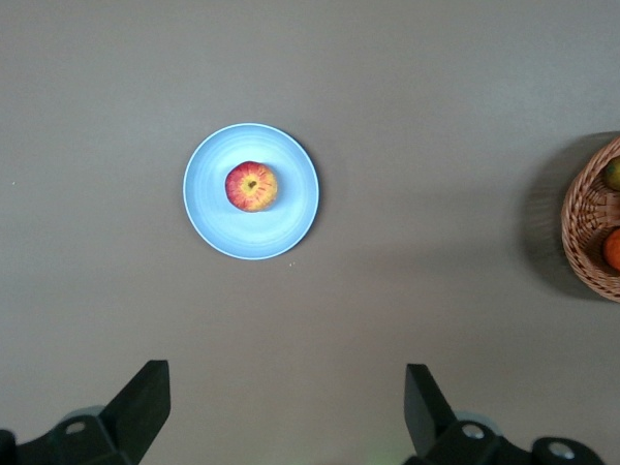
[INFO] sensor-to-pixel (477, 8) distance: 542 millimetres
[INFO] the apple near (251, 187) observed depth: 549 millimetres
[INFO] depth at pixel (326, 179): 598 millimetres
